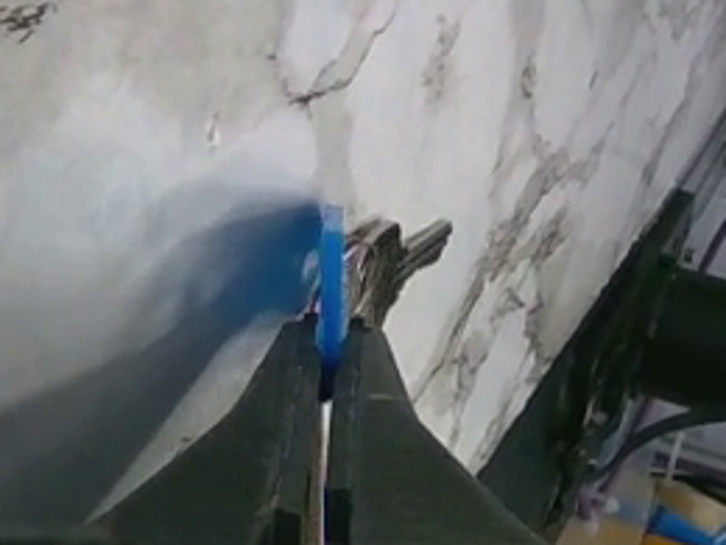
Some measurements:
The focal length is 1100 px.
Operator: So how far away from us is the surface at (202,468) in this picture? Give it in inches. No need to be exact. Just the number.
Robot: 4
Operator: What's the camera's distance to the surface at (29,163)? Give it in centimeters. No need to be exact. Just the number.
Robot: 11
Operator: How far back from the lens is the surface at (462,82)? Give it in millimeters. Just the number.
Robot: 212
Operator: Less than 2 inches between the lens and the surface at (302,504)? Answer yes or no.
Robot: no
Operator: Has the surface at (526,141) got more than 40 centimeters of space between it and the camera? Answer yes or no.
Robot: no
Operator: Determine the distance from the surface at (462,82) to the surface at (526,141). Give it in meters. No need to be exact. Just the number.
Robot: 0.06
